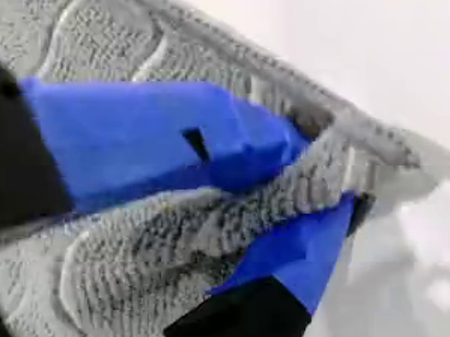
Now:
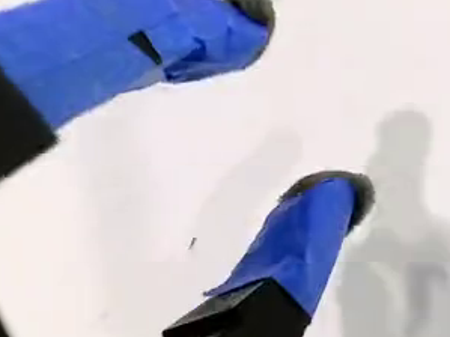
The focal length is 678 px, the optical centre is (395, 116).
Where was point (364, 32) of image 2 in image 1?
out of view
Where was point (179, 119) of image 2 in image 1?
out of view
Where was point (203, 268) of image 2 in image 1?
out of view
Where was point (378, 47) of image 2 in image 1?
out of view
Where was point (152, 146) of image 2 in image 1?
out of view
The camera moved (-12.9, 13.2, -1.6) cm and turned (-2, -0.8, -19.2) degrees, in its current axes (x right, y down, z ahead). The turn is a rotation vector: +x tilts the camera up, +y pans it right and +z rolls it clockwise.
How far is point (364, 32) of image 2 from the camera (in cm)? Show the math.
Same point in image 1: out of view, so can't triangulate
Depth by eye ≈ 22.5 cm
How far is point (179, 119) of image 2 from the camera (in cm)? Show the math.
Same point in image 1: out of view, so can't triangulate
Depth by eye ≈ 27.2 cm
